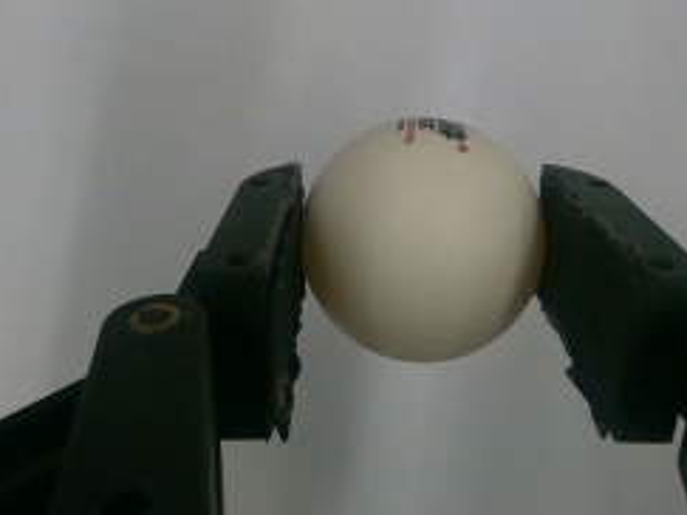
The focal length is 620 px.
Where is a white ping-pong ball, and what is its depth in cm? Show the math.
Location: (422, 216)
Edges: (422, 120), (422, 360)
Size in the image = 360 - 120 = 240 px
Real size: about 3.2 cm
Distance from the camera = focal length * real size / size in the image = 620 * 3.2 / 240 = 8.3 cm
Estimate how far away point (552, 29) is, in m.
0.20
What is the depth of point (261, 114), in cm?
20.4
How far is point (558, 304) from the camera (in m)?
0.09
